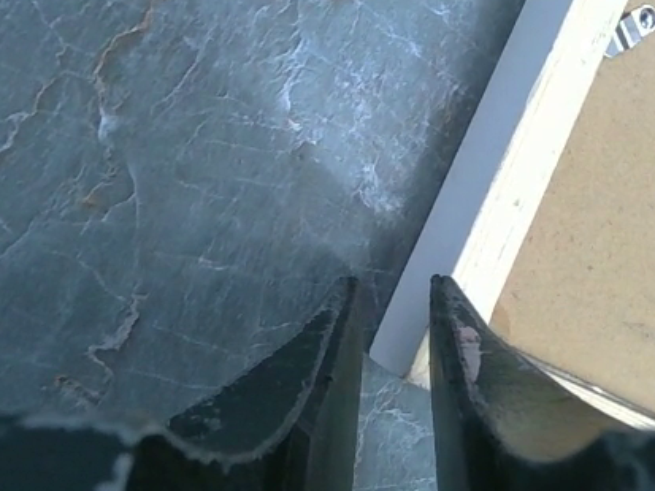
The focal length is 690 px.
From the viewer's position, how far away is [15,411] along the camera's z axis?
5.69 inches

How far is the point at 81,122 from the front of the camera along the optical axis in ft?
0.461

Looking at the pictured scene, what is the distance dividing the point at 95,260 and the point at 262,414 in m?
0.079

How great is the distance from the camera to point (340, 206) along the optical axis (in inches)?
6.38

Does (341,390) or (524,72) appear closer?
(341,390)

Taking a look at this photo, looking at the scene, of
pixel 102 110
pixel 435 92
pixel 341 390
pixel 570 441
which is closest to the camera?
pixel 570 441

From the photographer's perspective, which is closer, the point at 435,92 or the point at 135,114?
the point at 135,114

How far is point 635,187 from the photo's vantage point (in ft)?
0.593

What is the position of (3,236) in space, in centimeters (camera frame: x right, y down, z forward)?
(-6.2, -0.2, 13.9)

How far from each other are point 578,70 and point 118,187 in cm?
10.8

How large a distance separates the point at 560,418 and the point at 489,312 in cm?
8.6

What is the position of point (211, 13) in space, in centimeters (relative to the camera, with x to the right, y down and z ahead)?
(-2.4, -4.9, 14.6)

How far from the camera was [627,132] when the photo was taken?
17.7 cm

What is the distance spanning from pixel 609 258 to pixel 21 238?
0.142 metres

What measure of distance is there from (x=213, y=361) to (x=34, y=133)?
0.197 ft

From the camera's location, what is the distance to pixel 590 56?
0.520 ft

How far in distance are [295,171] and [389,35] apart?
4.0 centimetres

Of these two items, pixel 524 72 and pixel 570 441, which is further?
pixel 524 72

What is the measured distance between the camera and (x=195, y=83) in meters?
0.147

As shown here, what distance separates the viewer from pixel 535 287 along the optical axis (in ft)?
0.568

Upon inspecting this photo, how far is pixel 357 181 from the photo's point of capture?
6.40 inches

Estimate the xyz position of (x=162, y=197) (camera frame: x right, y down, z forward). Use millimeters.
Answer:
(-34, -10, 148)

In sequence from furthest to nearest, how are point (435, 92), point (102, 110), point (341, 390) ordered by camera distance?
1. point (435, 92)
2. point (102, 110)
3. point (341, 390)
